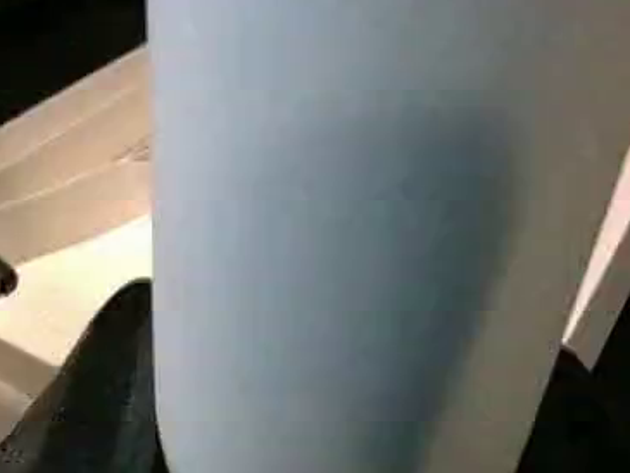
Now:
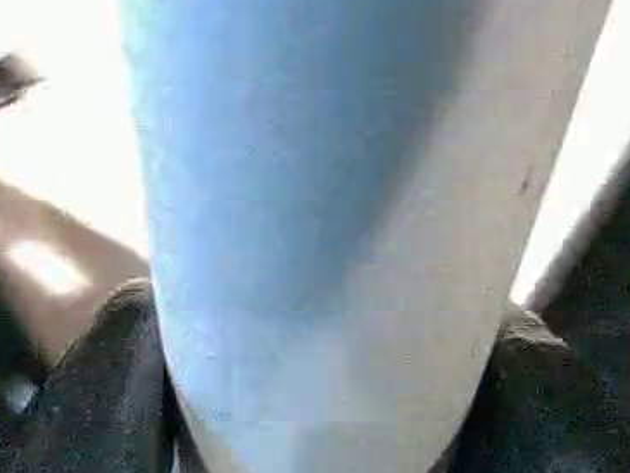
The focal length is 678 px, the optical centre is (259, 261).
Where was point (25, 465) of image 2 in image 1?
on the gripper
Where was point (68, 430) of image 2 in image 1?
on the gripper
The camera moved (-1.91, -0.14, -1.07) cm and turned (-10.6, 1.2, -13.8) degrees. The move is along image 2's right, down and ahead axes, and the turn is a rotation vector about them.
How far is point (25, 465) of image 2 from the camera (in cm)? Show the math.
In image 1: it moves with the camera, so can't triangulate
Estimated depth: about 6.5 cm
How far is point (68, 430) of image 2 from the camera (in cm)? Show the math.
In image 1: it moves with the camera, so can't triangulate
Estimated depth: about 6.8 cm
